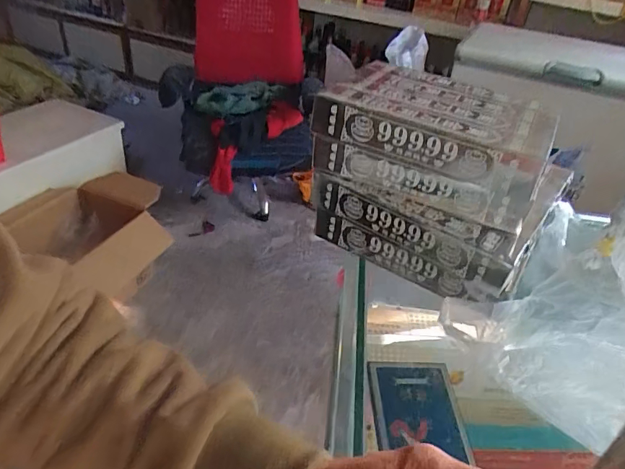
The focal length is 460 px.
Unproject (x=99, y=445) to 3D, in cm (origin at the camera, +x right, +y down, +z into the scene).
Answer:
(-12.6, 12.5, 27.1)

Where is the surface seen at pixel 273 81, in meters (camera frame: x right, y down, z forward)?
(-0.169, -0.667, 2.010)

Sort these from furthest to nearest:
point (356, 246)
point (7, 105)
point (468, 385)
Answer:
point (7, 105), point (468, 385), point (356, 246)

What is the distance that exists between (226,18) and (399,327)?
1.592 m

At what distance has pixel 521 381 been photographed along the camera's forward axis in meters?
0.412

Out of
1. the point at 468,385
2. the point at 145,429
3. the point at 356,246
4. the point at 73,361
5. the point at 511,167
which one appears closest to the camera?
the point at 145,429

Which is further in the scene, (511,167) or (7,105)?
(7,105)

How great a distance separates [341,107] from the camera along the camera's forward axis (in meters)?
0.452

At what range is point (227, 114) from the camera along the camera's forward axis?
1.718m

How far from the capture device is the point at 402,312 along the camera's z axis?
0.798 m

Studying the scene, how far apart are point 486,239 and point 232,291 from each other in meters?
1.467

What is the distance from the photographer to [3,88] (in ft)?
5.704

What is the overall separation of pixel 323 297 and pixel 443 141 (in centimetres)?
132.7

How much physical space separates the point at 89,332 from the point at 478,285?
363 mm

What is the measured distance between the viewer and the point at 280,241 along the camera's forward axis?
2033 millimetres

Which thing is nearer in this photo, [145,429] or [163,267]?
[145,429]

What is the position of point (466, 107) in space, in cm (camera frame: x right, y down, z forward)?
(16.5, -13.7, 49.3)

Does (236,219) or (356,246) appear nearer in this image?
(356,246)

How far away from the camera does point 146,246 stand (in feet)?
5.632

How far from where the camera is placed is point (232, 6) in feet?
5.825

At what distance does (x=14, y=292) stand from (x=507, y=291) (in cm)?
41.0

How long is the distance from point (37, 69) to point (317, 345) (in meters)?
1.725

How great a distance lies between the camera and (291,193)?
222.9 cm
